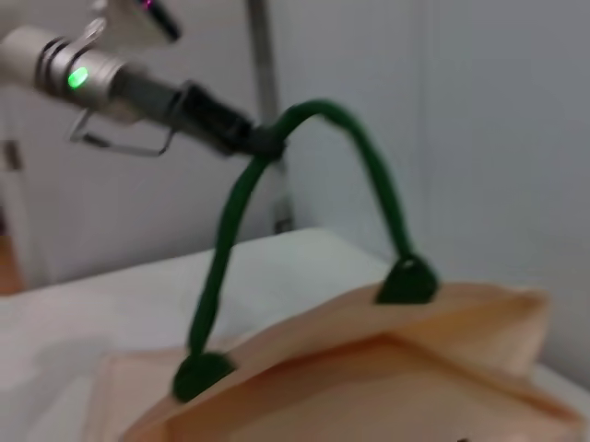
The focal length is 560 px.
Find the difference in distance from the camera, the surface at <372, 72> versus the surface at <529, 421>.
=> roughly 0.341 meters
